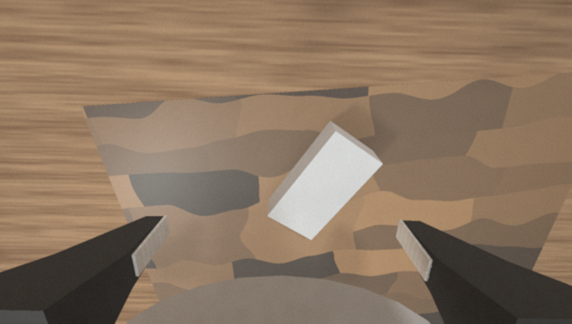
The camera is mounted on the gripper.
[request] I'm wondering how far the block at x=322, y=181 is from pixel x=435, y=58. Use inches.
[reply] My estimate is 3.7 inches.
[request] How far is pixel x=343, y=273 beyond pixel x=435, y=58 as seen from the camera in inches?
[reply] The gap is 2.8 inches.
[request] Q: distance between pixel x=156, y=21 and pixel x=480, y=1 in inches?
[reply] It's about 6.7 inches.
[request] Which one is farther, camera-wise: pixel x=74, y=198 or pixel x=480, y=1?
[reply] Looks like pixel x=74, y=198.
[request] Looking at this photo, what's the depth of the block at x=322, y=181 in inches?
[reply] It's 6.3 inches away.
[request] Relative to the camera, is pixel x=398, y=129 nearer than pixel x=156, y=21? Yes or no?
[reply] No
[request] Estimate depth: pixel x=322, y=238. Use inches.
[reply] Depth: 8.0 inches.
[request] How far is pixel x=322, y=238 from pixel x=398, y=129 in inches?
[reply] About 3.9 inches, straight-line.
